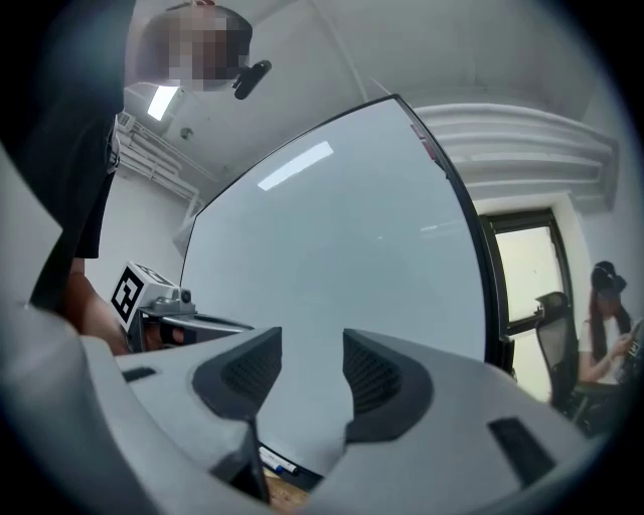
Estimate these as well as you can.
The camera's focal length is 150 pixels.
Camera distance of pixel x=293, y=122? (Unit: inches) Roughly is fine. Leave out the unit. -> 66
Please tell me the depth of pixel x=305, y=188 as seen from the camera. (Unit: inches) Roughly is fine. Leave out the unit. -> 14
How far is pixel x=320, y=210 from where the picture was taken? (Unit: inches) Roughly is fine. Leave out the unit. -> 12
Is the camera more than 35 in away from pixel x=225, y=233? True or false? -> false
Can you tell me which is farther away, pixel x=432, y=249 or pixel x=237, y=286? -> pixel x=237, y=286
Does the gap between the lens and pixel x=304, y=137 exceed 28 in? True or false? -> false
